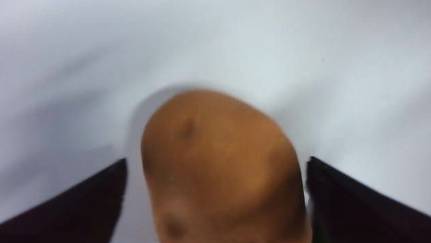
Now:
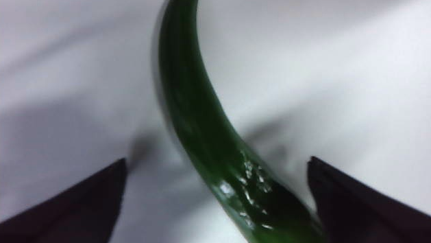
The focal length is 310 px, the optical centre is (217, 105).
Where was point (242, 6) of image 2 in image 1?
hidden
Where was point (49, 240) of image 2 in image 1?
on the gripper
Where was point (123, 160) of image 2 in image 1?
on the gripper
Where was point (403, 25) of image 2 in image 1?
out of view
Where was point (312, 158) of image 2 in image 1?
on the gripper
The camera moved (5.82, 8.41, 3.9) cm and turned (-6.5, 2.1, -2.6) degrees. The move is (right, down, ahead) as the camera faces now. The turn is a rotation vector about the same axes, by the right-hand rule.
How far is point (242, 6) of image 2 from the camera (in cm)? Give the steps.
Match in image 1: hidden, so can't triangulate
Depth ≈ 15.4 cm
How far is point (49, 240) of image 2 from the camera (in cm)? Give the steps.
Match in image 1: it moves with the camera, so can't triangulate
Depth ≈ 8.0 cm
